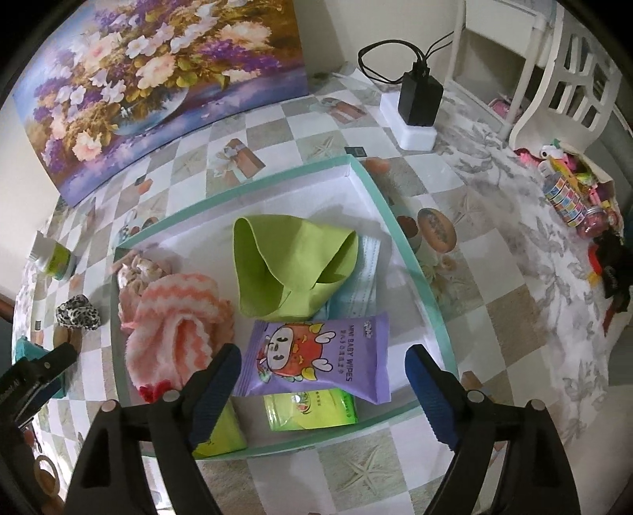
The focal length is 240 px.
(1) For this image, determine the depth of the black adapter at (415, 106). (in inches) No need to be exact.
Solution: Its depth is about 9 in.
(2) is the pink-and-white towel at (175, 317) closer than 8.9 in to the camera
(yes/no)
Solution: Yes
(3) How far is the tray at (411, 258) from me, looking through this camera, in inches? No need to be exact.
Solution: It's 7 in away.
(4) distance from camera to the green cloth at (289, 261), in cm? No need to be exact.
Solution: About 17 cm from the camera.
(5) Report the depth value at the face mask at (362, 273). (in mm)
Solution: Its depth is about 186 mm.
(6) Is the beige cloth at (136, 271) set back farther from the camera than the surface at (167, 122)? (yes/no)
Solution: No
